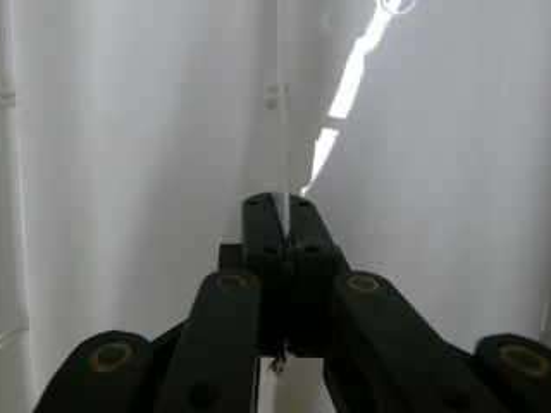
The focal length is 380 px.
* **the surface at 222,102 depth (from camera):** 155 millimetres.
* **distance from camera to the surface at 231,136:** 158 millimetres.
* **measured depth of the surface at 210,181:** 161 millimetres.
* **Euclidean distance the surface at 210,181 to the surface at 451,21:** 111 millimetres.
